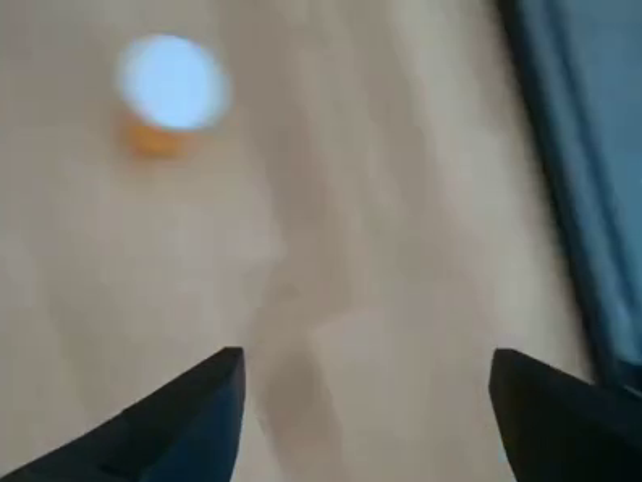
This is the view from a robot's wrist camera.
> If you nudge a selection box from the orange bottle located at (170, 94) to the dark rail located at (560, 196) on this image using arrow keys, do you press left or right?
right
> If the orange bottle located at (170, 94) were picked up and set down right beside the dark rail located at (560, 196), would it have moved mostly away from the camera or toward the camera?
away from the camera
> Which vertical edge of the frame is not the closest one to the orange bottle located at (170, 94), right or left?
right
